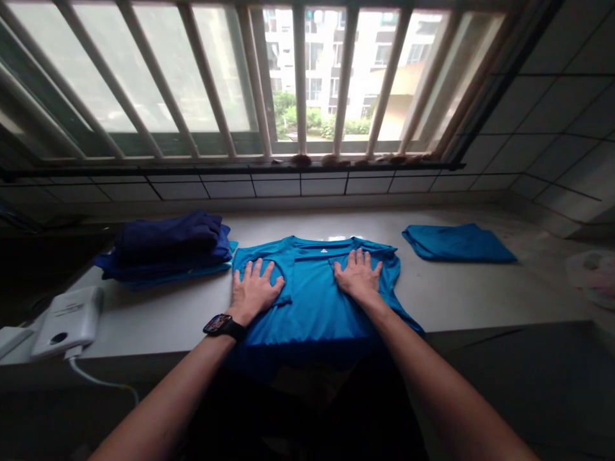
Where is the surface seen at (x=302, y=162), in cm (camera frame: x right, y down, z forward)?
(-1.5, -25.9, 59.7)

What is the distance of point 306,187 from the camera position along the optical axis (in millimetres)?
662

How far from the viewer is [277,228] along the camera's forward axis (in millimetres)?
646

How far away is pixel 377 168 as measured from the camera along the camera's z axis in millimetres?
629

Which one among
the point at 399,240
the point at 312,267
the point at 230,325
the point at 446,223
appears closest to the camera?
the point at 230,325

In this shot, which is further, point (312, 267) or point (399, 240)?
point (399, 240)

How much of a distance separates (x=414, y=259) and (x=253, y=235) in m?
0.462

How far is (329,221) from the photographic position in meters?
0.663

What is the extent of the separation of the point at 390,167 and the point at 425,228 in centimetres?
26.8

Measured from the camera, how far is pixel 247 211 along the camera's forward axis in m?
0.679

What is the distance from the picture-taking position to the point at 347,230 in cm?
64.0

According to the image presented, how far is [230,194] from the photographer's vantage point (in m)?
0.660

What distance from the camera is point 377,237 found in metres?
0.604

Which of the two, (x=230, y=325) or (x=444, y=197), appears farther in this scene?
(x=444, y=197)

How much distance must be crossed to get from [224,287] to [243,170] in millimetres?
430

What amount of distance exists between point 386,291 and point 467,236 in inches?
13.65

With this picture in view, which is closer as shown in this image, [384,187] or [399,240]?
[399,240]

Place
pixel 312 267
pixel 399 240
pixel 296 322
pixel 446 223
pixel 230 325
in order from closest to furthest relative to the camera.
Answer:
pixel 230 325 < pixel 296 322 < pixel 312 267 < pixel 399 240 < pixel 446 223

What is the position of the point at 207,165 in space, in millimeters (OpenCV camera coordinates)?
(-288, -246, 594)

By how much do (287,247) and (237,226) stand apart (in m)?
0.220

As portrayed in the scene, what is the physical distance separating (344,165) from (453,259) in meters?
0.449

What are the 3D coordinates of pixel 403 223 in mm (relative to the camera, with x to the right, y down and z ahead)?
(307, -31, 646)

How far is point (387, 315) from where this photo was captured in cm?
32.2
